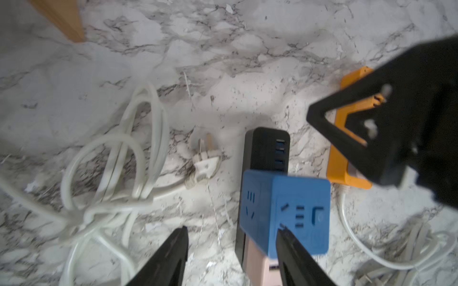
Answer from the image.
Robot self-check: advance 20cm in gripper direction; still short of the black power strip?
No
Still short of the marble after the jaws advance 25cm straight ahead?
No
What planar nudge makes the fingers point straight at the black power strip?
4.0cm to the right; 0.0cm up
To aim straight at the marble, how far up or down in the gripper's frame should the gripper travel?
9.2cm up
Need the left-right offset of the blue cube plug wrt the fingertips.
4.1cm to the right
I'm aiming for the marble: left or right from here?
Right
